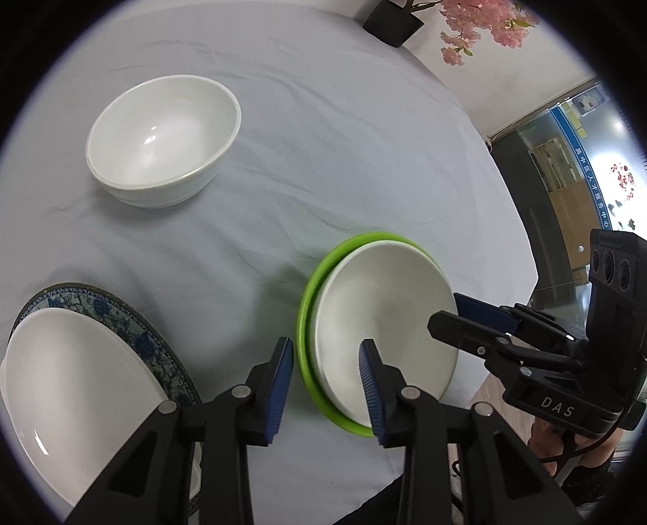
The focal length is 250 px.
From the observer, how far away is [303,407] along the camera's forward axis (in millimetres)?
152

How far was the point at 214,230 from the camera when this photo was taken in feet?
0.495

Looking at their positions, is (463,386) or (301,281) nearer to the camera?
(301,281)

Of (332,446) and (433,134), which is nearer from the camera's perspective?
(332,446)

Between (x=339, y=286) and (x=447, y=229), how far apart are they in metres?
0.175

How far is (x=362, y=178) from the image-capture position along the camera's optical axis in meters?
0.217

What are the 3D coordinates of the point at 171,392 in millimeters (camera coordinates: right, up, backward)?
(-86, -64, -110)

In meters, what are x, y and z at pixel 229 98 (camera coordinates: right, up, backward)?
(-0.060, 0.112, -0.116)

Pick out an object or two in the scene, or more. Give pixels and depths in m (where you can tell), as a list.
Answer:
- white plate (68, 387)
- wide shallow white bowl (387, 323): 0.180 m
- green plate (304, 322): 0.122 m
- blue patterned plate (134, 327): 0.108 m
- deeper white bowl (161, 137): 0.137 m

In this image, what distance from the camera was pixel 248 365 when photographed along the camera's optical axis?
0.469ft

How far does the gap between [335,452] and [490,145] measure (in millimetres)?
2332

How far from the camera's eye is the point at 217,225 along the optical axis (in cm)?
15.3

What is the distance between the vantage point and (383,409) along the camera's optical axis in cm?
7.0

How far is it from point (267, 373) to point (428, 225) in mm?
225

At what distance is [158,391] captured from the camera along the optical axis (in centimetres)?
9.5

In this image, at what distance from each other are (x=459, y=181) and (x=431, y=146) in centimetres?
6.6

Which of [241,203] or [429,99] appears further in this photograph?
[429,99]

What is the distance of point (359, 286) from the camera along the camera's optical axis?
0.557 ft
